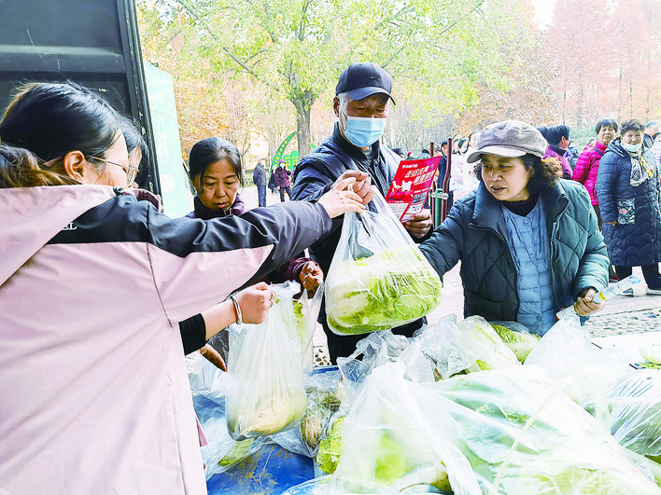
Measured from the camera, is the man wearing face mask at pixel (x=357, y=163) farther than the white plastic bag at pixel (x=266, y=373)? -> yes
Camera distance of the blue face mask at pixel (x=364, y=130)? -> It's about 2.13 m away.
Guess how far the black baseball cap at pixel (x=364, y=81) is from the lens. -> 2.10 m from the camera.
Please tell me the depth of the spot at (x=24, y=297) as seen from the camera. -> Somewhere near 1.07 m.
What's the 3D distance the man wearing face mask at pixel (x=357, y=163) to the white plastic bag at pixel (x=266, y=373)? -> ~0.95 m
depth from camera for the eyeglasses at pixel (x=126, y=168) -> Around 1.29 m.
